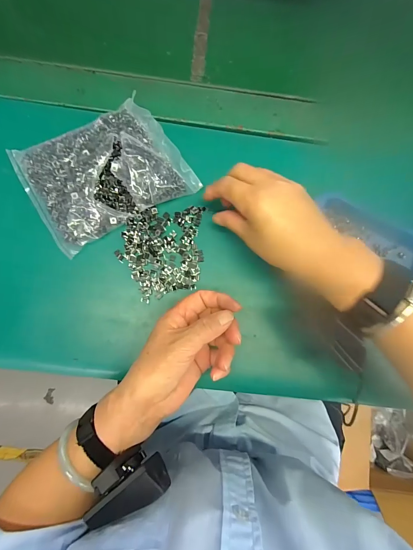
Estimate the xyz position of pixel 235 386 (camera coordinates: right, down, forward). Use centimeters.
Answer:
(3.7, 14.7, 36.5)

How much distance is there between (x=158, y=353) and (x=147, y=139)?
238 mm

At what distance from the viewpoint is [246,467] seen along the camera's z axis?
0.875 ft

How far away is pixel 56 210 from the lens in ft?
0.98

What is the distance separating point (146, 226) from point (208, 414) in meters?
0.29

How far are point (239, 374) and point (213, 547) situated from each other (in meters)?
0.19

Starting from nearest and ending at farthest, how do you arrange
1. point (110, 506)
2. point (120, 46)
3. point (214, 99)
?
point (110, 506) → point (214, 99) → point (120, 46)

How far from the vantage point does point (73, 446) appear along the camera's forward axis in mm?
240

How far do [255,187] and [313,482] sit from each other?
0.26 m

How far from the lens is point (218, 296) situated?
271 millimetres

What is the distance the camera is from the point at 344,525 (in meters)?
0.20

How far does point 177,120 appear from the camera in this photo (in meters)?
0.34

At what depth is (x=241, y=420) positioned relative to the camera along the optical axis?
37.6 centimetres

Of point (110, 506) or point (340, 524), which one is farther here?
point (110, 506)

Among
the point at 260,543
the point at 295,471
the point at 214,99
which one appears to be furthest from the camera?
the point at 214,99

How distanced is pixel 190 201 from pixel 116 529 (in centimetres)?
31.3

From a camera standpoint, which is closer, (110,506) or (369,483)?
(110,506)

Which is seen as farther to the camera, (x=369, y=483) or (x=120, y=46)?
(x=369, y=483)

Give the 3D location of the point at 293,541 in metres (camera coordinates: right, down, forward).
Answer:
(0.060, 0.185, 0.193)

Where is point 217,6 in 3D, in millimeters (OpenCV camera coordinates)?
(13, -357, 377)

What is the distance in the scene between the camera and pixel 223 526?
0.20 m

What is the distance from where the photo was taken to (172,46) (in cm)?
43.9

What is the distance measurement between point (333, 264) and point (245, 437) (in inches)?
10.51
